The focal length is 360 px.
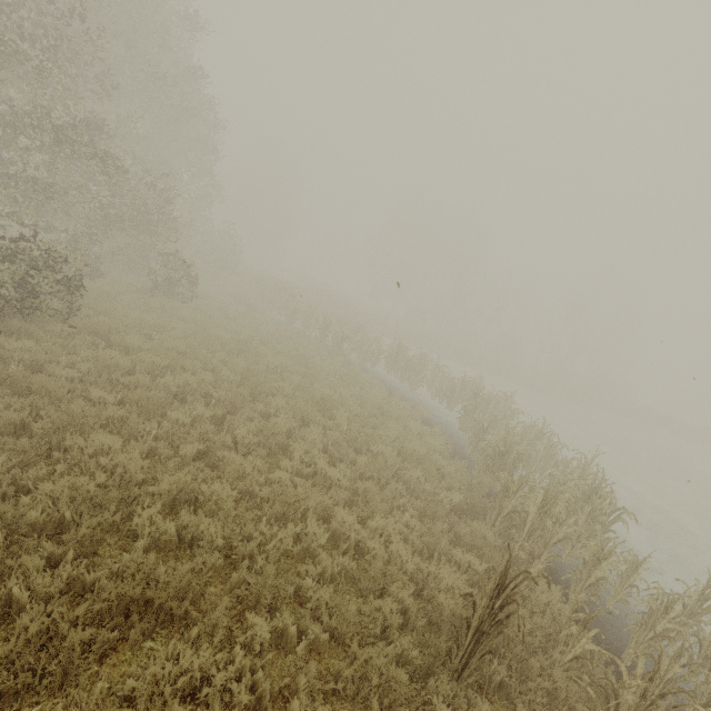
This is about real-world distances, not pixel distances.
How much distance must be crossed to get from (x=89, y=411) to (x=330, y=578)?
186 inches

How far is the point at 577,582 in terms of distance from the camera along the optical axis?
6441 mm

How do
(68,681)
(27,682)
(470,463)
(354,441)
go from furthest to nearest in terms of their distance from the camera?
(470,463), (354,441), (68,681), (27,682)

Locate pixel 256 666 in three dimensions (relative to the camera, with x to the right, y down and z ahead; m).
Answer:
(-1.02, 3.19, 3.66)

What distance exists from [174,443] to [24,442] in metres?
2.21

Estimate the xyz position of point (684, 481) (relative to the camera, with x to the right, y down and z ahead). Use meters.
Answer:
(18.94, 7.25, 20.44)

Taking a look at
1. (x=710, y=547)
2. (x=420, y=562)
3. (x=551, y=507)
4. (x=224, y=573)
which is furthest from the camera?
(x=710, y=547)

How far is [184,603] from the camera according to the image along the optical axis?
4.03m

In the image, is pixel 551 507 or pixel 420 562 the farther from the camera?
pixel 551 507

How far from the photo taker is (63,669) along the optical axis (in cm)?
317

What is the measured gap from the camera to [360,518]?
6363 millimetres

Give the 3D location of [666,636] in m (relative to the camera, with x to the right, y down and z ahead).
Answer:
(4.67, 4.22, 5.34)

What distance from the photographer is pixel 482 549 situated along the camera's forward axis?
247 inches

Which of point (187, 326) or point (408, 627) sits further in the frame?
point (187, 326)

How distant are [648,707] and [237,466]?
5869 millimetres

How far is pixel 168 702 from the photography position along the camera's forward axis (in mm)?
3010

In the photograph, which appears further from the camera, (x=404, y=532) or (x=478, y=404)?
(x=478, y=404)

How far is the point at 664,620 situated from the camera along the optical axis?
17.8 ft

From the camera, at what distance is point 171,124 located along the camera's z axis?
55.3ft

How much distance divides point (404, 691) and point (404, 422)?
27.5ft

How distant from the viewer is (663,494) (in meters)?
16.5

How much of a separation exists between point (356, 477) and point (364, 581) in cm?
263

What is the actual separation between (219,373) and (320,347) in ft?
23.4
